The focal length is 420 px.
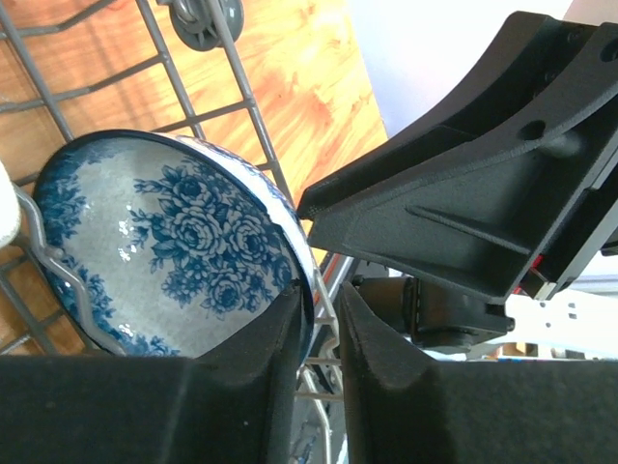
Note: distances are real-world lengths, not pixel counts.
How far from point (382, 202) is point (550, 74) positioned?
0.089m

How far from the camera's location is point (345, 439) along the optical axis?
40.1 centimetres

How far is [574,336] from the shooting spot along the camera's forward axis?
36.1 centimetres

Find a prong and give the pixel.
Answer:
[48,253]

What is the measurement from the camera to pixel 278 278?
176 mm

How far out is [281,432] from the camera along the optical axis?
0.248 feet

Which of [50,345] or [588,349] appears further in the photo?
[588,349]

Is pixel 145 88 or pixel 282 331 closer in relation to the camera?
pixel 282 331

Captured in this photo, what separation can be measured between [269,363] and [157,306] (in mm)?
138

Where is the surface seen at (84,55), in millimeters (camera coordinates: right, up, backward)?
(-115, 91, -216)

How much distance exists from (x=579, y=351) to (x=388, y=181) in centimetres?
33.9

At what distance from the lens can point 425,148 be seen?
164 millimetres

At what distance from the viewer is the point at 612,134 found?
0.128 meters

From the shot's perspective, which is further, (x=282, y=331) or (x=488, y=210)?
(x=488, y=210)

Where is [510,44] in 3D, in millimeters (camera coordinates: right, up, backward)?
(80, 74, -163)

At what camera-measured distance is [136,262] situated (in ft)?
0.631

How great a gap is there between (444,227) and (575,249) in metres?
0.052

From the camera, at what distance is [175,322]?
0.195 meters
